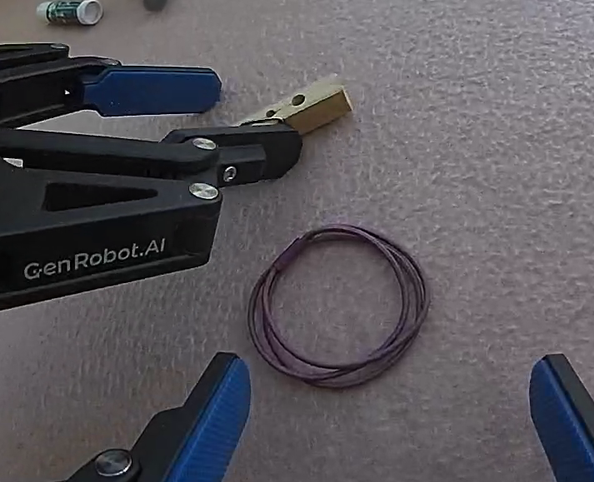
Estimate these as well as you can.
Point (578, 27) appears at a camera distance of 16.1 cm.
The range offset of point (334, 419) beyond point (187, 418) is 4.8 cm.
Relative to the camera, point (23, 201) sits at a depth of 9.2 cm.
The distance between the lens and point (49, 37) is 30.7 cm.
The direct distance between point (187, 418) and point (372, 244) works out to 8.4 cm.
